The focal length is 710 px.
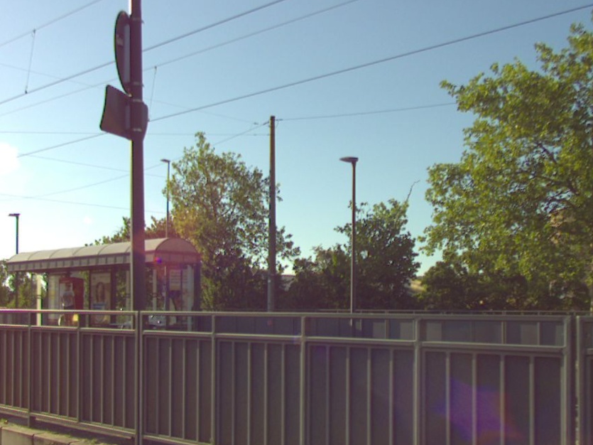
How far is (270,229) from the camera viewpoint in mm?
38655

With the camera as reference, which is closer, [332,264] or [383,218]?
[383,218]

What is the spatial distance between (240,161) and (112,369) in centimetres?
3972

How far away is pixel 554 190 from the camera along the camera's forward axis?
26726mm

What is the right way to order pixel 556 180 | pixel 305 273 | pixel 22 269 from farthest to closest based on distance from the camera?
pixel 305 273 → pixel 556 180 → pixel 22 269

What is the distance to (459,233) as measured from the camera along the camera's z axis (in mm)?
30055

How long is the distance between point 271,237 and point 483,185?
46.5 feet

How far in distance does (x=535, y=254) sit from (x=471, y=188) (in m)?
3.42

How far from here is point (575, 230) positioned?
84.6 ft

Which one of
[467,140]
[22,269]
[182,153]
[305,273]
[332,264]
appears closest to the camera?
[22,269]

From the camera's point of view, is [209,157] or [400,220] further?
[209,157]

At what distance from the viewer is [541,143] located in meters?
28.6

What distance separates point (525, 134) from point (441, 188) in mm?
3858

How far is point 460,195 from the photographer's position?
28.2 metres

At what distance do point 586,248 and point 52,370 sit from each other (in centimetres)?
3042

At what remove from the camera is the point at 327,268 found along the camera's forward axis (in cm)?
3786

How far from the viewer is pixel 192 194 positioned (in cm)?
4072

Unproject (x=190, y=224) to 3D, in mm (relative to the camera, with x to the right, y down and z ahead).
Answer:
(-5866, 107, 38899)

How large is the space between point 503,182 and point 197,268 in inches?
573

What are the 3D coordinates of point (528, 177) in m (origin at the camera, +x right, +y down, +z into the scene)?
(8.33, -1.51, 26.90)

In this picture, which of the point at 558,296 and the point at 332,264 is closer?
the point at 558,296

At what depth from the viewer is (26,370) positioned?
557 cm

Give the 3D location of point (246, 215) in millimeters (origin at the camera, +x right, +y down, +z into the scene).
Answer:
(-2877, -369, 40597)
